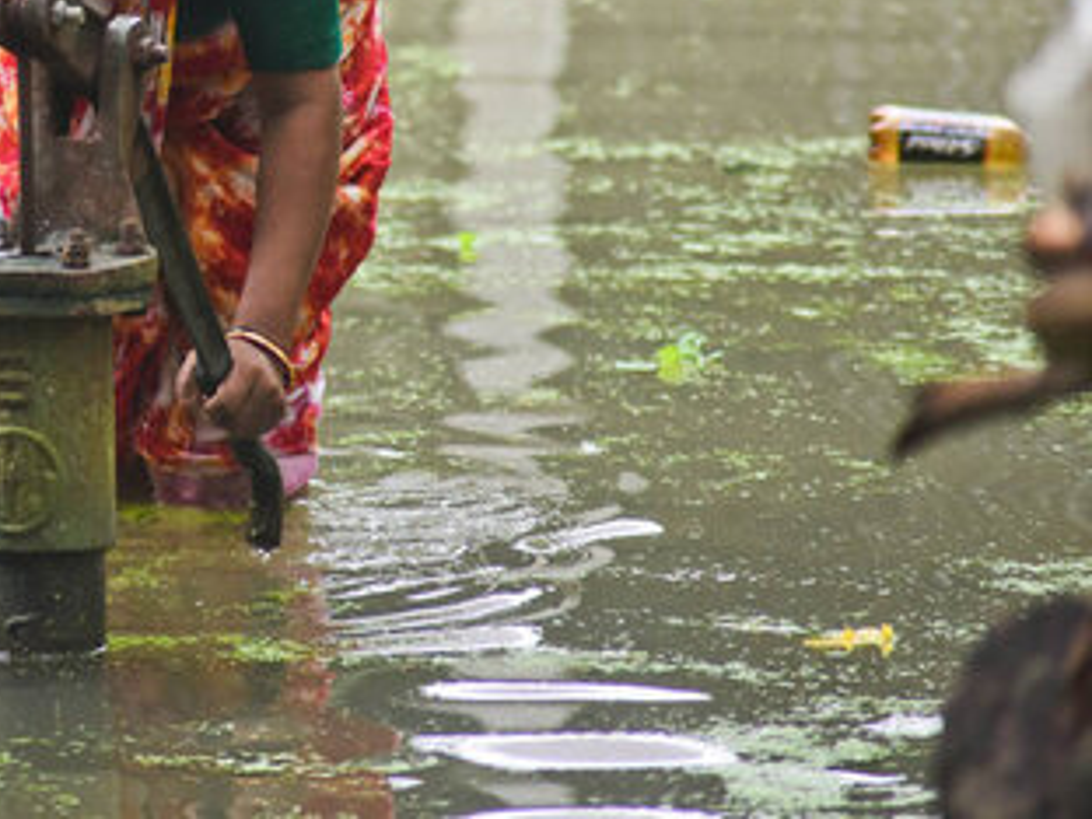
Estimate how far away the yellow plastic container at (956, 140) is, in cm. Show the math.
Edges: (868, 134), (1024, 139)
Actual size: about 29.1 cm
Size in the image = sqrt((1024 - 868)^2 + (139 - 134)^2) = 156 px
Focal length: about 6260 px
Distance from the camera = focal length * actual size / size in the image = 6260 * 29.1 / 156 = 1167.7 cm
